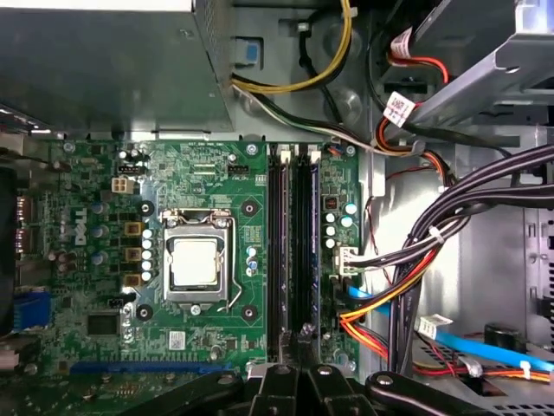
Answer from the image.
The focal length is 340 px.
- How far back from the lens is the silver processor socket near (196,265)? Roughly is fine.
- The silver processor socket near (196,265) sits about 243 millimetres away.
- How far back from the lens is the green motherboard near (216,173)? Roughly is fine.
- The green motherboard near (216,173) sits about 251 millimetres away.
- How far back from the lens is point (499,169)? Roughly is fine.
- Point (499,169) sits about 183 millimetres away.
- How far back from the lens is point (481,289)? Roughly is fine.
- Point (481,289) sits about 272 millimetres away.
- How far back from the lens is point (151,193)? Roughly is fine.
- Point (151,193) sits about 249 millimetres away.
